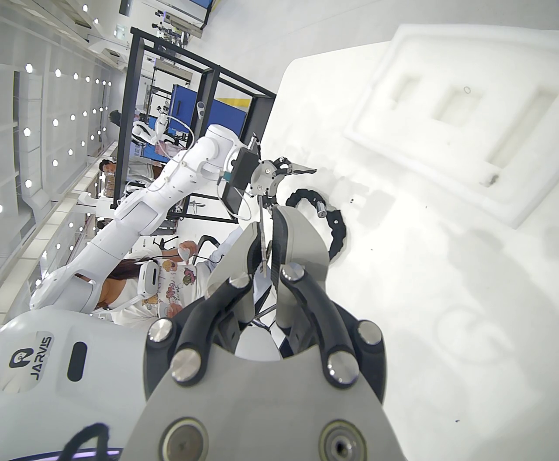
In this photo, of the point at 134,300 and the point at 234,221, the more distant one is the point at 234,221.
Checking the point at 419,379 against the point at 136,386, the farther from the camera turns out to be the point at 136,386.
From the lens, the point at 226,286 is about 8.3 centimeters away.
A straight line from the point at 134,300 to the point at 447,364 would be 95.8 centimeters long.
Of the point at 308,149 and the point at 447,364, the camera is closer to the point at 447,364.
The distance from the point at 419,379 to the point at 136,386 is 45.8 centimeters.
